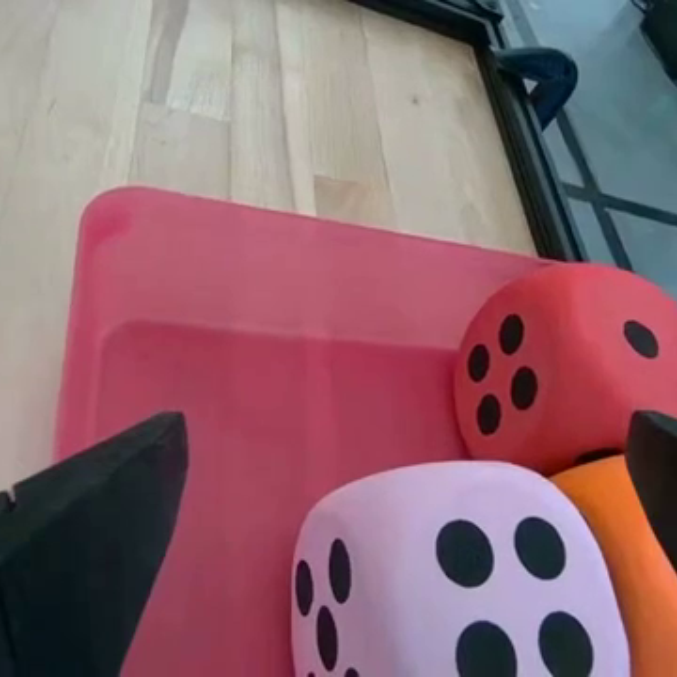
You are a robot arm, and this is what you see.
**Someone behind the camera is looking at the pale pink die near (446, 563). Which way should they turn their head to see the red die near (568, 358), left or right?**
right

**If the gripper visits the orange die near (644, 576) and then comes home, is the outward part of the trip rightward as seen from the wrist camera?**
yes

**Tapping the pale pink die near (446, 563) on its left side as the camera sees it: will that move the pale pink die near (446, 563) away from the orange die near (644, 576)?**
no

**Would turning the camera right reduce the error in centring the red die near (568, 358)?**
yes

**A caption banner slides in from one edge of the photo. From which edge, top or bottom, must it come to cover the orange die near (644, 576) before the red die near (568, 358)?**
bottom

